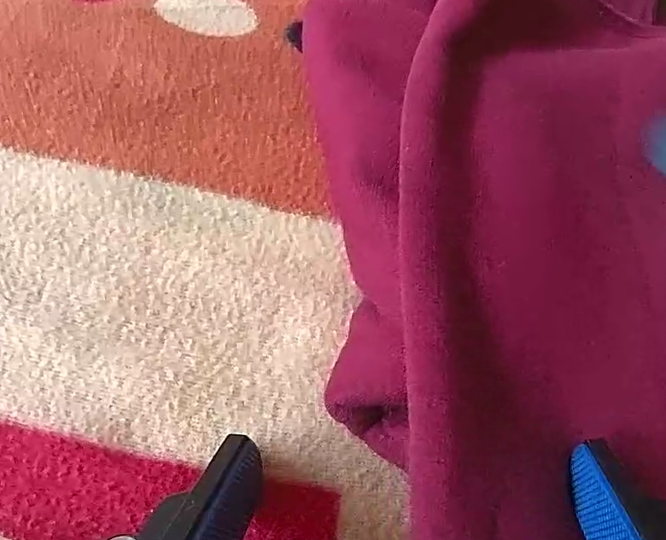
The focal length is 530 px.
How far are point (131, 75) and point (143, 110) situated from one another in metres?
0.017

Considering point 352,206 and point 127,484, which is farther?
point 352,206

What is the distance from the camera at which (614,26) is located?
0.168 metres

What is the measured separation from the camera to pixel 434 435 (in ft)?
0.347

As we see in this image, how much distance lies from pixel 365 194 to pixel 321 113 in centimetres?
4.0

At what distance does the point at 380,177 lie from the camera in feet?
0.448

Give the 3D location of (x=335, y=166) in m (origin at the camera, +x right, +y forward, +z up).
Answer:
(0.000, 0.147, 0.029)

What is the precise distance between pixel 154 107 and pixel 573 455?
15.9 cm

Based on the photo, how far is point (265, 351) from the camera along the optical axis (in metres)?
0.134

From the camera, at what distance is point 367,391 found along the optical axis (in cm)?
12.1

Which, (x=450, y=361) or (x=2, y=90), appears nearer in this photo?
(x=450, y=361)

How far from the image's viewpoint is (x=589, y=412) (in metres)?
0.109

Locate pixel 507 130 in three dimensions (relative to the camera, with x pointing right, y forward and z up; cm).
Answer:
(4.6, 13.5, 3.9)

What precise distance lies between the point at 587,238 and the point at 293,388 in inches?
3.36

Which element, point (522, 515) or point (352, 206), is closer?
point (522, 515)

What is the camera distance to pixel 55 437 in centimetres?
11.1

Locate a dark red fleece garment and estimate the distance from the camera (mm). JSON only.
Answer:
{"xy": [591, 238], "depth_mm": 125}

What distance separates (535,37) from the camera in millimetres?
153

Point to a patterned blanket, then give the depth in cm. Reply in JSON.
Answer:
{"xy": [36, 238], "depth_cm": 13.4}
